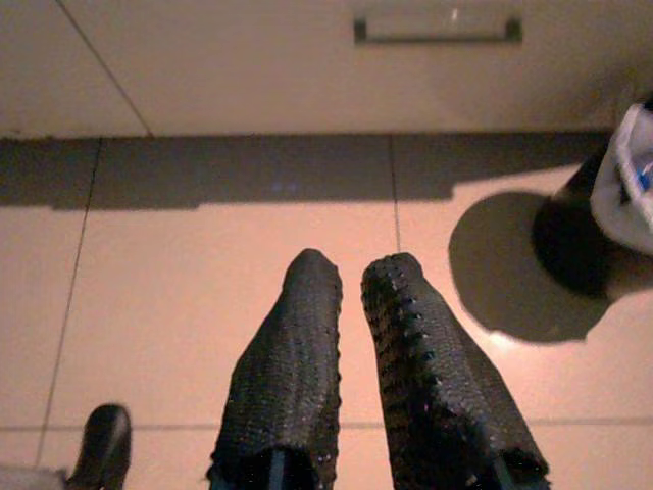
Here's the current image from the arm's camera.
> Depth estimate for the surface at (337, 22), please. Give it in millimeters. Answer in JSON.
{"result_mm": 495}
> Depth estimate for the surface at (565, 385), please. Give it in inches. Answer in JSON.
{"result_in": 26.1}
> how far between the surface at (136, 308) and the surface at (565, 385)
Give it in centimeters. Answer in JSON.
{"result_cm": 72.3}
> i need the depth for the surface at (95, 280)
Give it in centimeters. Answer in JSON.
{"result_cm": 72.8}
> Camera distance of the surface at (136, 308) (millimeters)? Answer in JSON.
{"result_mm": 707}
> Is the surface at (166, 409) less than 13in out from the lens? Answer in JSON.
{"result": false}
